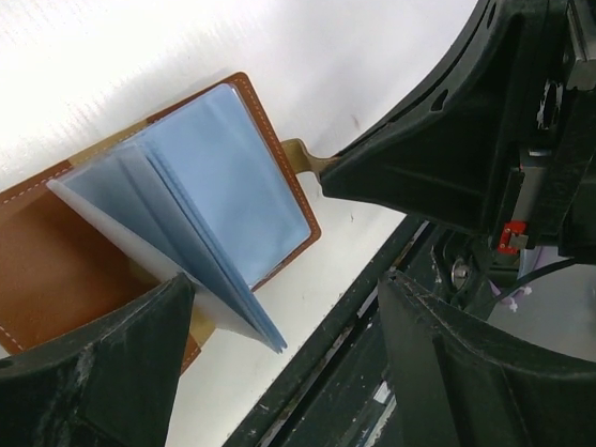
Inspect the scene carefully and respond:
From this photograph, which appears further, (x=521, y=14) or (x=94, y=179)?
(x=94, y=179)

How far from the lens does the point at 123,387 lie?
0.094 meters

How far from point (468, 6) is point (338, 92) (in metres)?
0.218

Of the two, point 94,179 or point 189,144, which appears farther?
point 189,144

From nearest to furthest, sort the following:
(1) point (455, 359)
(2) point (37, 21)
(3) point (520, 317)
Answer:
(1) point (455, 359)
(2) point (37, 21)
(3) point (520, 317)

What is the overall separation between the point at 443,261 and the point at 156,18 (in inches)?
11.14

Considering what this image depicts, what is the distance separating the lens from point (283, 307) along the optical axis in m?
0.249

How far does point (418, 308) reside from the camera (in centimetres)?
10.4

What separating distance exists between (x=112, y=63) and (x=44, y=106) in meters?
0.036

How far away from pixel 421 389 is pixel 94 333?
77 millimetres

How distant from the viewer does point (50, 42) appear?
172mm

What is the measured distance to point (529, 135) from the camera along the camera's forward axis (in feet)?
0.465

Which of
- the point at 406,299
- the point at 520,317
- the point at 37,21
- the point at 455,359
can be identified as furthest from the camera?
the point at 520,317

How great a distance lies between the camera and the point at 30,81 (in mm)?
167

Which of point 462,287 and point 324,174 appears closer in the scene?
point 324,174

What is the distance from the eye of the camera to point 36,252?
16.0 centimetres

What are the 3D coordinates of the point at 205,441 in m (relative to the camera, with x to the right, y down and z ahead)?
(-0.048, 0.113, 0.214)

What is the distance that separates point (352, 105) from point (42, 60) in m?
0.187

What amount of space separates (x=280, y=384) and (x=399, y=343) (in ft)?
0.489

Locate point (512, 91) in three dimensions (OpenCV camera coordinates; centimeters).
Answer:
(6.8, -4.2, 13.2)

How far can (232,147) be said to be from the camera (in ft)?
0.665

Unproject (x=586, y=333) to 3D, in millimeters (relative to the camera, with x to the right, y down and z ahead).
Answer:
(441, 167, 624)

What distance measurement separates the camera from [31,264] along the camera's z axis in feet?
0.523
